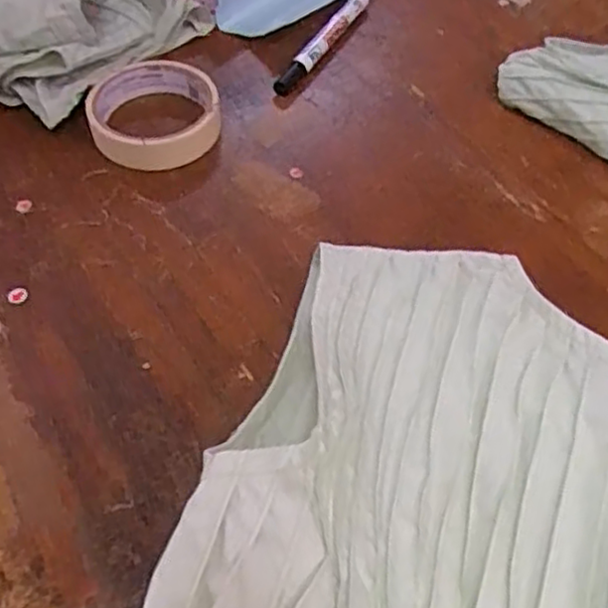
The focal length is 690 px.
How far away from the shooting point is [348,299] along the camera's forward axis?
391 millimetres

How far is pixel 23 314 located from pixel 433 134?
30.1 cm

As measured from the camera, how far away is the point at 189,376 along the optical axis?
1.259 ft

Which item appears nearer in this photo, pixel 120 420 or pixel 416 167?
pixel 120 420

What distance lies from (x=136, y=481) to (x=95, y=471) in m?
0.021

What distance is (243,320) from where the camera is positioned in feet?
1.319

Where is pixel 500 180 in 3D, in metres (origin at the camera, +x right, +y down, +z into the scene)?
(0.137, -0.086, 0.471)

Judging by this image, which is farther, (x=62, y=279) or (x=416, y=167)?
(x=416, y=167)

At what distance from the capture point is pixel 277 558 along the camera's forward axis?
22.4 cm

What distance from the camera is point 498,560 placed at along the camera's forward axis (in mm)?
317

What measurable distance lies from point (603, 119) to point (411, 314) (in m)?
0.214

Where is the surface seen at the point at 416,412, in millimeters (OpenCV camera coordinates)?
(59, 56, 363)

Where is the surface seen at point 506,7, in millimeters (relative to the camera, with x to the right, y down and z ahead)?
(180, -264, 586)

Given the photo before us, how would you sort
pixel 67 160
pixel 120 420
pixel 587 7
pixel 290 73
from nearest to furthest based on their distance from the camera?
pixel 120 420 → pixel 67 160 → pixel 290 73 → pixel 587 7

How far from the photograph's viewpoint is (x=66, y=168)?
0.467 meters

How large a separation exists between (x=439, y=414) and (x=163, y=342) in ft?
0.513

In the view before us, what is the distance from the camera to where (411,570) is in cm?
30.8

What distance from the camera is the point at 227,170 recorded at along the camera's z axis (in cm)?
46.1

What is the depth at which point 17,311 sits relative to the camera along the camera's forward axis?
40.3 cm

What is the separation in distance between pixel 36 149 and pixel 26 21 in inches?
3.34

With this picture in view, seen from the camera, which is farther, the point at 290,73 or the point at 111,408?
the point at 290,73

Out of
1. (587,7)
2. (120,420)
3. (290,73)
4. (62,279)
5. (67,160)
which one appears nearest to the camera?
(120,420)

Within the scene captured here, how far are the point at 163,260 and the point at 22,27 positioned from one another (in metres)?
0.191
